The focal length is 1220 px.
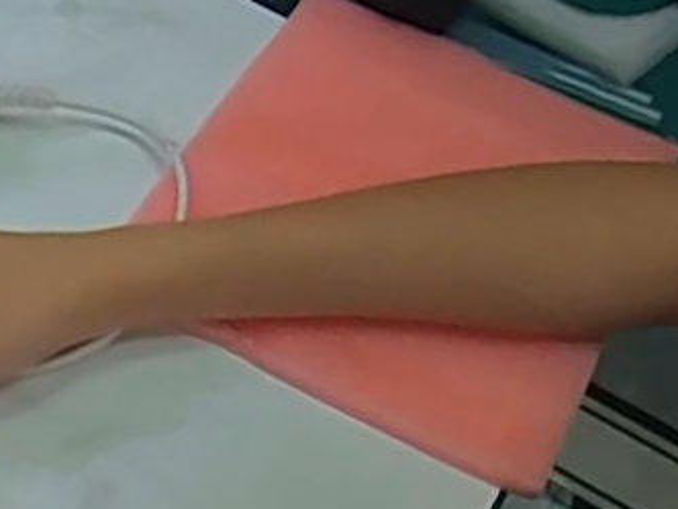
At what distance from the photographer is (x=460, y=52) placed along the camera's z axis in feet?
1.721

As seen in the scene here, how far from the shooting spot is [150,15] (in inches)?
20.66

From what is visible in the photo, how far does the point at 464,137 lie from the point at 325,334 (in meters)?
0.119

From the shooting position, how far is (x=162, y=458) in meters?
0.414

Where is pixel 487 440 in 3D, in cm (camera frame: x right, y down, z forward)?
(5.2, 6.5, 42.6)

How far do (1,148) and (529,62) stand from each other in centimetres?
22.9

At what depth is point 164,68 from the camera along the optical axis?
519 millimetres

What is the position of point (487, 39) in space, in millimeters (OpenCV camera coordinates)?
(66, -95, 542)

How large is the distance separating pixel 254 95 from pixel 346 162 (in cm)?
4.6

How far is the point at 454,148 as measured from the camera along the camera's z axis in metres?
0.503

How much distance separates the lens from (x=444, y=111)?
511 millimetres

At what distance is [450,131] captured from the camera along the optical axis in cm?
50.6

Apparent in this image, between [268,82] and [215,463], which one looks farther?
[268,82]

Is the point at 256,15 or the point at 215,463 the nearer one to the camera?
the point at 215,463

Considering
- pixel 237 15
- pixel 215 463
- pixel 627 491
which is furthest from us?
pixel 627 491

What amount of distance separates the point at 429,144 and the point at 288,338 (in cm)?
11.6

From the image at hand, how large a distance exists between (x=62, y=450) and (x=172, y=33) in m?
0.197

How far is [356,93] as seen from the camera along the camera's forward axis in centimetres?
50.6

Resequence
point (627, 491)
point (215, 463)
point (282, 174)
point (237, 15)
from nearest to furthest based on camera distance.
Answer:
point (215, 463) → point (282, 174) → point (237, 15) → point (627, 491)

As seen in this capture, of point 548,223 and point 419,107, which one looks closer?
point 548,223

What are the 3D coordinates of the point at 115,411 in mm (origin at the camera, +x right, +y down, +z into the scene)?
(-77, 54, 422)

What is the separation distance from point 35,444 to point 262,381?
0.081 m

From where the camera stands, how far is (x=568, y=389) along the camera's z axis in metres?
0.435
